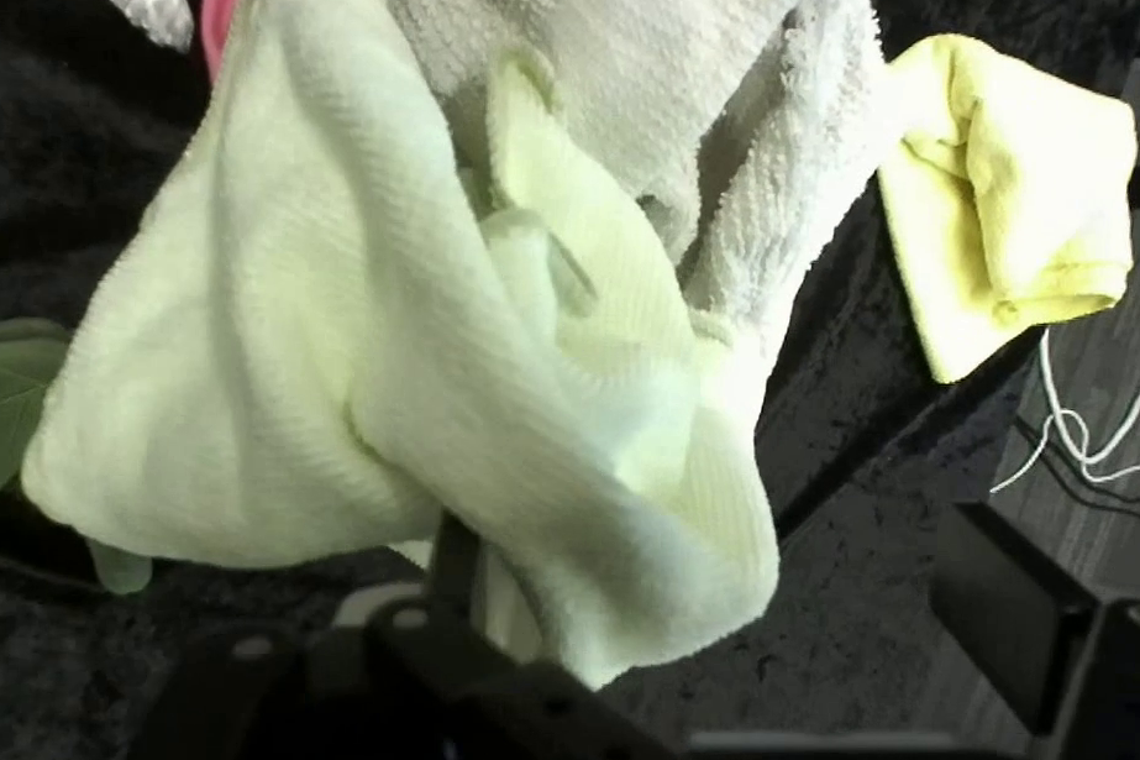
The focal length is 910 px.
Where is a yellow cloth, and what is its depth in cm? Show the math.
Pixel: (1043, 197)
Edges: (1000, 347), (1010, 56)
Size in the image = sqrt((1010 - 1000)^2 + (347 - 56)^2) = 291 px
Actual size ≈ 15.0 cm
Distance = focal length * actual size / size in the image = 910 * 15.0 / 291 = 46.9 cm
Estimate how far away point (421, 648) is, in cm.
11.0
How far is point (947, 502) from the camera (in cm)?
50.9
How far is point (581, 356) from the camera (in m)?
0.147
